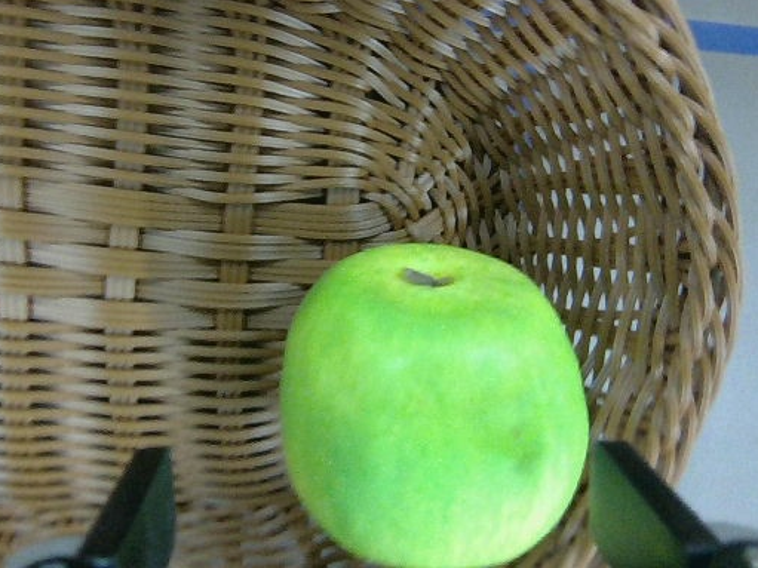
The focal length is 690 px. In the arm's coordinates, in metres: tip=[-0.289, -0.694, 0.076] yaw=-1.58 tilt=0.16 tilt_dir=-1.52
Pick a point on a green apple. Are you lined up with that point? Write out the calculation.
Green apple: pixel (433, 405)
Spot straight below the gripper: (376, 458)
Offset right in the picture ≈ 0.013 m
Offset up in the picture ≈ 0.013 m
Picture right, in the arm's axes = (cos(yaw), sin(yaw)) = (cos(-1.58), sin(-1.58)) = (-0.009, -1.000)
Picture up, in the arm's axes = (-sin(yaw), cos(yaw)) = (1.000, -0.009)
Move = offset right · picture right + offset up · picture up = 0.013 · (-0.009, -1.000) + 0.013 · (1.000, -0.009) = (0.013, -0.013) m
New position = tip + move = (-0.289, -0.694) + (0.013, -0.013) = (-0.276, -0.707) m
Length of the move = √(0.013² + (-0.013)²) = 0.018 m
Lined up (within 0.02 m)? 0.018 < 0.02, so yes
